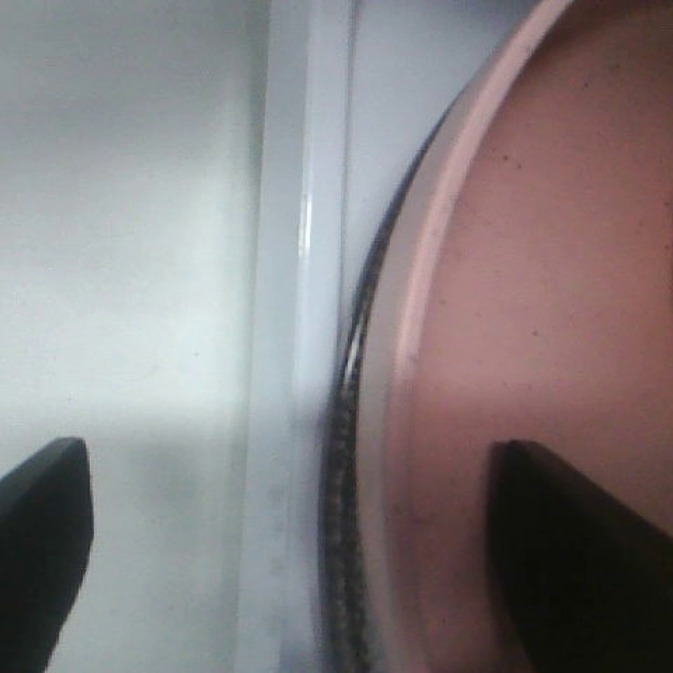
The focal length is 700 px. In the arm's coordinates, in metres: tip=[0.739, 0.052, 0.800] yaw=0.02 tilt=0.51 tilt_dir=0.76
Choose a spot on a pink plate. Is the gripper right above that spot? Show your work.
Pink plate: pixel (515, 351)
Going straight down, the gripper lands at: (292, 493)
Error right in the picture ≈ 0.034 m
Error up in the picture ≈ 0.024 m
Picture right, in the arm's axes = (cos(yaw), sin(yaw)) = (cos(0.02), sin(0.02)) = (1.000, 0.020)
Picture up, in the arm's axes = (-sin(yaw), cos(yaw)) = (-0.020, 1.000)
Move = error right * picture right + error up * picture up = 0.034 * (1.000, 0.020) + 0.024 * (-0.020, 1.000) = (0.034, 0.025) m
Target = tip + move = (0.739, 0.052) + (0.034, 0.025) = (0.773, 0.077) m
Length of the move = sqrt(0.034^2 + 0.025^2) = 0.042 m
Lined up (within 0.02 m)? 0.042 >= 0.02, so no
